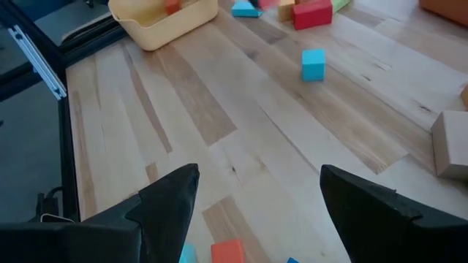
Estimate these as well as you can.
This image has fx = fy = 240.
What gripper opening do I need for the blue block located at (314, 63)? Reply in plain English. It's about 31 millimetres across.
